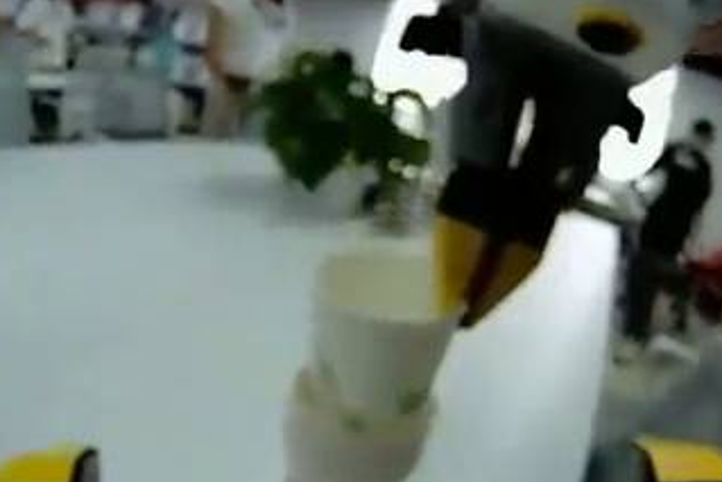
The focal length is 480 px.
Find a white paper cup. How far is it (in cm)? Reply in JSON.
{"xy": [379, 329], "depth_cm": 17.7}
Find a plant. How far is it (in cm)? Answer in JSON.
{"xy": [329, 118], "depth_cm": 79.1}
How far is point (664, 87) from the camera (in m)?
4.19
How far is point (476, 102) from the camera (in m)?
0.18
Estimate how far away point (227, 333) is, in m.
0.45
